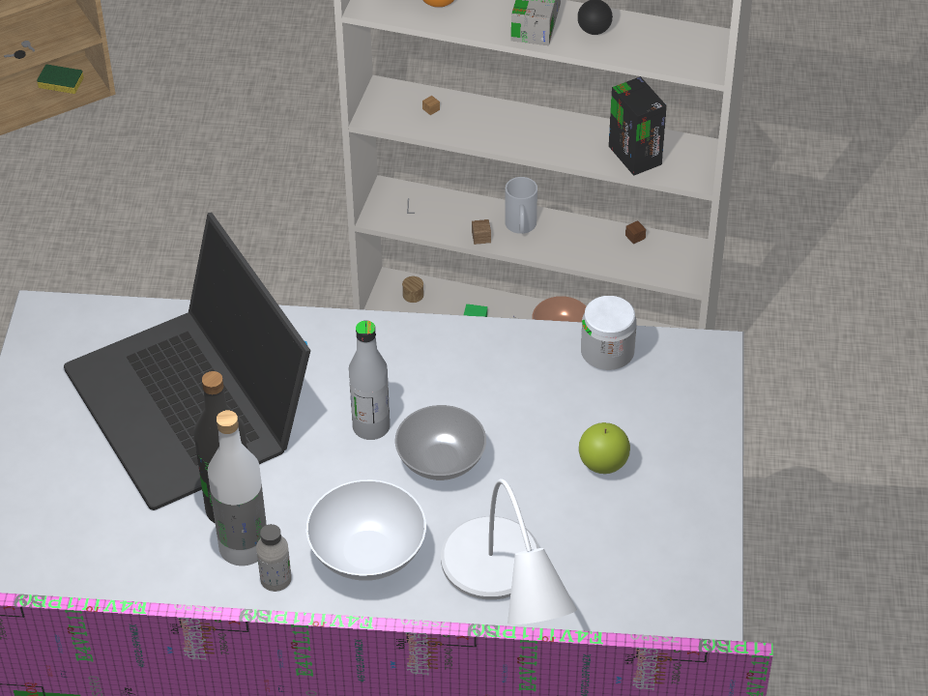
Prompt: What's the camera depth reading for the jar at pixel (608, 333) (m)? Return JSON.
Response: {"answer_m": 3.57}

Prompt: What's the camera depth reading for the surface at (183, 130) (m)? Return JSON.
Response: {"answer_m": 5.35}

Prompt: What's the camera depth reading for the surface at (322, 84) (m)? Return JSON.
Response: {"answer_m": 5.46}

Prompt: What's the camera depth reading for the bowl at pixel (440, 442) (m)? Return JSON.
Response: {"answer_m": 3.53}

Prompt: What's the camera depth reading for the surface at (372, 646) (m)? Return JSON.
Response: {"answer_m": 2.94}

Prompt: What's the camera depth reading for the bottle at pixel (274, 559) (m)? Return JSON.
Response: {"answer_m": 3.29}

